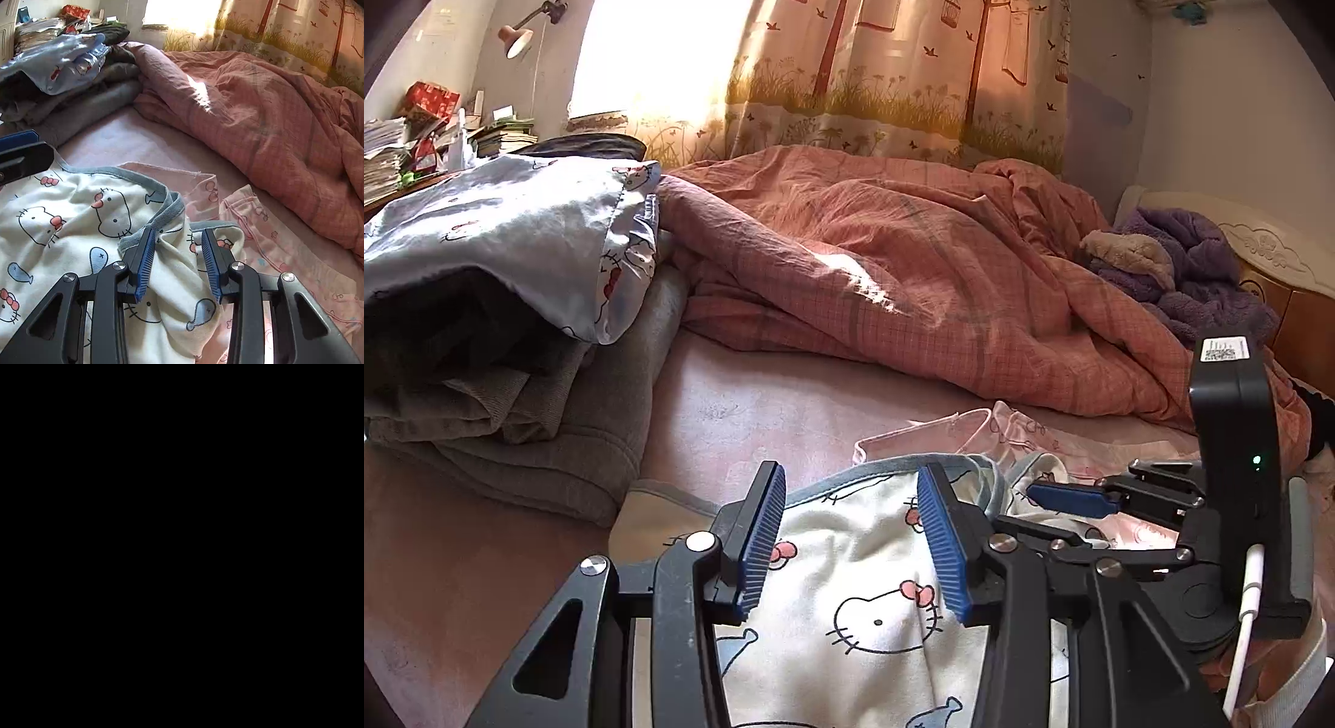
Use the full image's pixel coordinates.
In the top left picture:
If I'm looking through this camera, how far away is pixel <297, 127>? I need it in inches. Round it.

8 inches

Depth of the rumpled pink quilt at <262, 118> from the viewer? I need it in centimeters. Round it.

21 centimeters

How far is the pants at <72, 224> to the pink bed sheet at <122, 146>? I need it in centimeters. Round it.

15 centimeters

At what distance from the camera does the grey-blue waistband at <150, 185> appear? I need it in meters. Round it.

0.15 meters

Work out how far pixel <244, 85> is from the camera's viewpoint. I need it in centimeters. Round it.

24 centimeters

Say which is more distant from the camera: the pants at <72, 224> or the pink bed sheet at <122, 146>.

the pink bed sheet

